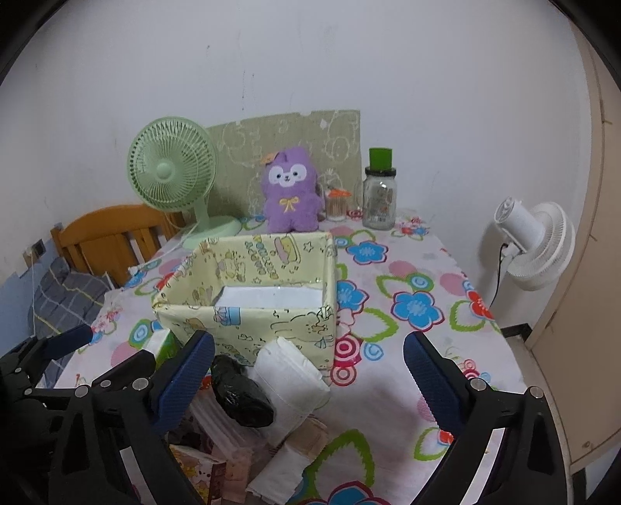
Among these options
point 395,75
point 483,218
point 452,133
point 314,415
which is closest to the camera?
point 314,415

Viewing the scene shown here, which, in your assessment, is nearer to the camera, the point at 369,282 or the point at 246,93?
the point at 369,282

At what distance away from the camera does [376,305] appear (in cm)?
33.4

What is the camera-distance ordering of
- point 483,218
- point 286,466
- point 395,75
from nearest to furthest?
point 286,466, point 395,75, point 483,218

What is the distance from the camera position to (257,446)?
0.165 m

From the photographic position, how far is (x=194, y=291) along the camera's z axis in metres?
0.296

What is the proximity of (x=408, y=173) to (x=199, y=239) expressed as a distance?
1.899 feet

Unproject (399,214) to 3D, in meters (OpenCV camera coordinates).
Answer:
(0.247, -0.139, 0.605)

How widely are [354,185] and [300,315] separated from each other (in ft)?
1.674

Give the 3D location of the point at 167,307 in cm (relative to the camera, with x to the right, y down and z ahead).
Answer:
(-14.5, 4.2, 21.2)

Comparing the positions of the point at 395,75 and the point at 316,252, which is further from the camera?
the point at 395,75

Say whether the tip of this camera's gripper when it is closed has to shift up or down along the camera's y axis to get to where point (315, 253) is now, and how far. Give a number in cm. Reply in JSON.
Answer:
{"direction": "up", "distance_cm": 5.4}

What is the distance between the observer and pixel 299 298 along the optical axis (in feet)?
1.139

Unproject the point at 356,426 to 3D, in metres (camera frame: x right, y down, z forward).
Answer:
(0.047, 0.155, 0.191)

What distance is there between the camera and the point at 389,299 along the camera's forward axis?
0.340m

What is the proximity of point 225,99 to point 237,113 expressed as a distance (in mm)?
58

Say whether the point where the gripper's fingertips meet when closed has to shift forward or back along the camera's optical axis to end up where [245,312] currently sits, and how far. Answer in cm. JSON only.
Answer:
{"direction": "forward", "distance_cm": 7.5}

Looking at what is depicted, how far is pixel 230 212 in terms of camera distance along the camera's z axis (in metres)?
0.681

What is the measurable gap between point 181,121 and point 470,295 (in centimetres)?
61.3

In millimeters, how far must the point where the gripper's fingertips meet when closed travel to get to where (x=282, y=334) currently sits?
95

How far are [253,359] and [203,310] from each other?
8.2cm

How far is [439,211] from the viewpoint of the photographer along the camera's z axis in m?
0.634

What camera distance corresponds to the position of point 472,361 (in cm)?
22.7

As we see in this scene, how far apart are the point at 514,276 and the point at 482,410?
0.714 m

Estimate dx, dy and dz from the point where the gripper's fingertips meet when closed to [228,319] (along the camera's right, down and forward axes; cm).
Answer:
(-7.5, 1.3, 8.0)

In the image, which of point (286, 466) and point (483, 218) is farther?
point (483, 218)

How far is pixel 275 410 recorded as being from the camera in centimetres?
17.7
